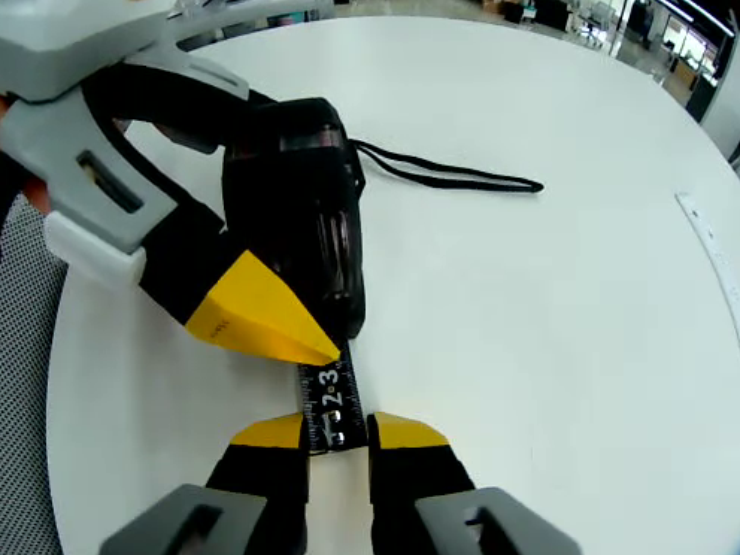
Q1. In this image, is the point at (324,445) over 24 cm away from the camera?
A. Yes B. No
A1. B

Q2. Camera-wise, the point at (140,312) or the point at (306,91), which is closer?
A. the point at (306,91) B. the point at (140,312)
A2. B

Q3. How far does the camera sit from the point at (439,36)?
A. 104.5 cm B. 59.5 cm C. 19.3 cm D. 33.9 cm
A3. D

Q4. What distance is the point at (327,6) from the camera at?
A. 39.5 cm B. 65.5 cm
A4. B

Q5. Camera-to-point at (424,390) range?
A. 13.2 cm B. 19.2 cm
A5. A

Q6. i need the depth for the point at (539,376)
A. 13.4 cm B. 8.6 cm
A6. A

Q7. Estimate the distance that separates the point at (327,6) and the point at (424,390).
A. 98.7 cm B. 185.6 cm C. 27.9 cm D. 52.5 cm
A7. A

